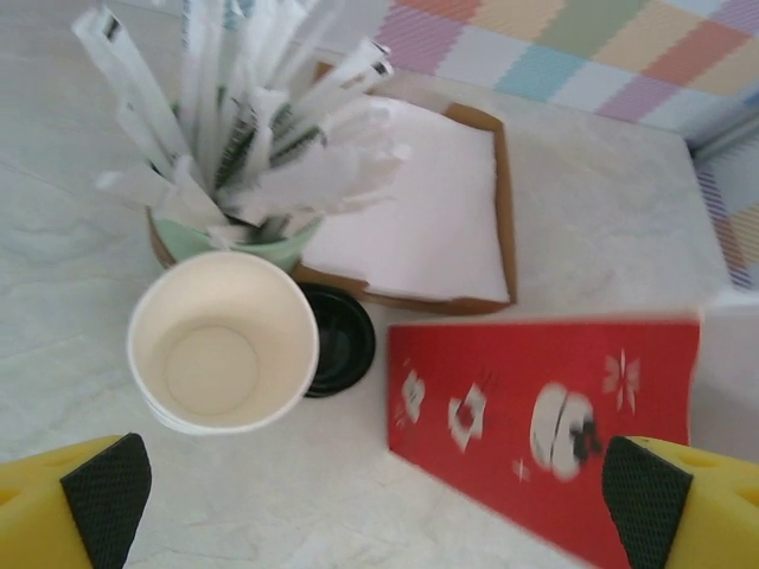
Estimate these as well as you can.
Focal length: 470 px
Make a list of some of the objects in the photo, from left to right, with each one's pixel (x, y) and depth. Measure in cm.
- green cup: [182, 242], 25.0 cm
- white paper cup: [222, 343], 32.1 cm
- black plastic lid: [346, 332], 39.4 cm
- brown cardboard tray: [463, 114], 48.8 cm
- red box: [520, 419], 23.2 cm

